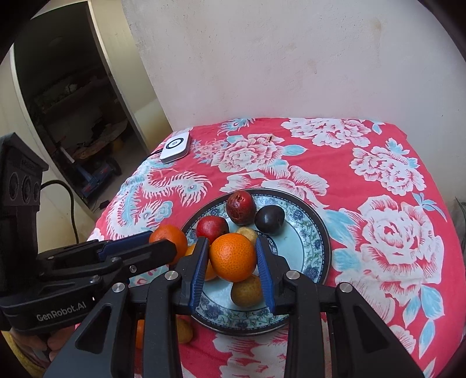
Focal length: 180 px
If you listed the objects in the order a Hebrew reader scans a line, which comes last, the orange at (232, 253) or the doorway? the doorway
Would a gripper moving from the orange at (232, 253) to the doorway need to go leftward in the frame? yes
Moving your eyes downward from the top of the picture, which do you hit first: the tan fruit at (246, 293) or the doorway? the doorway
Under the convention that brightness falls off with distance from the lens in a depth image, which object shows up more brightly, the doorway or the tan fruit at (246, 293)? the tan fruit
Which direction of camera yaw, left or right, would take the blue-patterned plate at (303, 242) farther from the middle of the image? left
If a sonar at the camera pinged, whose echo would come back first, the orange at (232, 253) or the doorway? the orange
